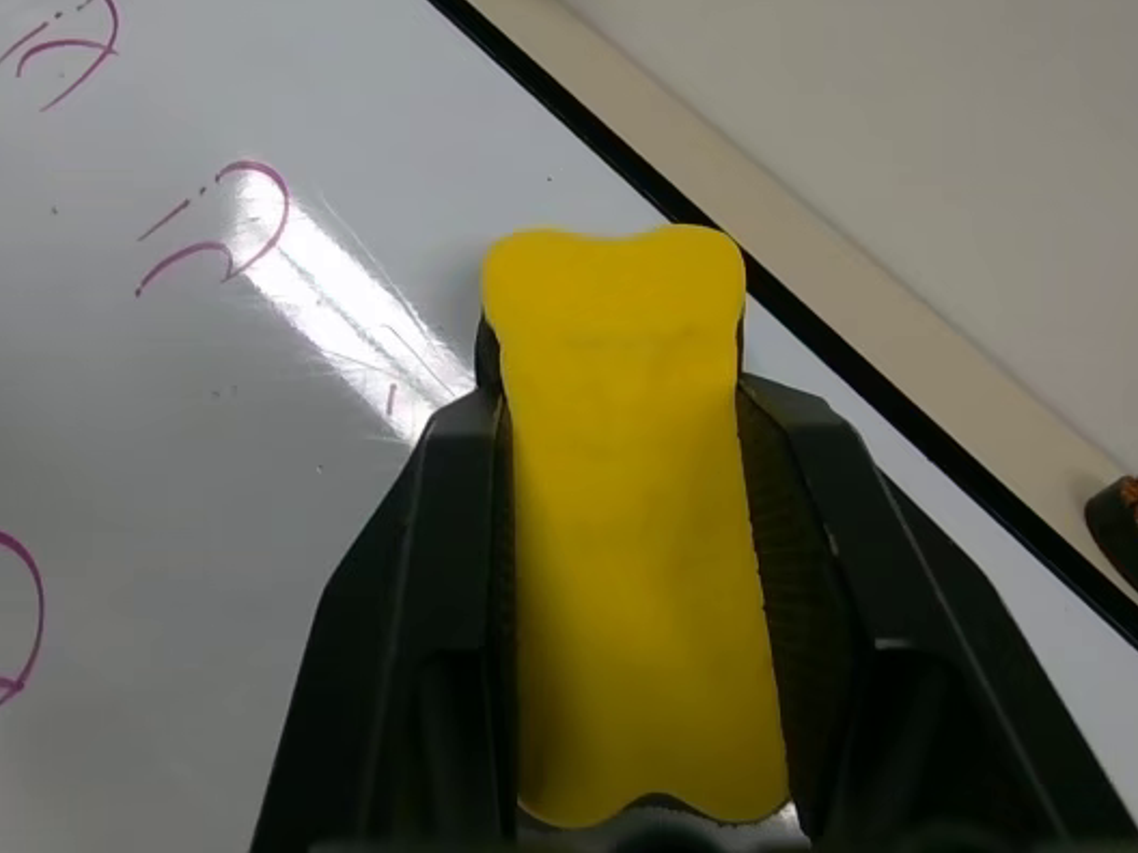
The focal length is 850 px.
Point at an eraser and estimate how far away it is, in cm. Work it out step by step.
Location: (623, 533)
Opposite edges: (614, 240), (653, 790)
Apparent size = sqrt((653 - 614)**2 + (790 - 240)**2) = 551 px
Actual size ~ 6.3 cm
Depth = focal length * actual size / apparent size = 850 * 6.3 / 551 = 9.7 cm
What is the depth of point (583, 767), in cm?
8.0
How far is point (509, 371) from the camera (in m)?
0.10
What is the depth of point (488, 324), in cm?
10.4
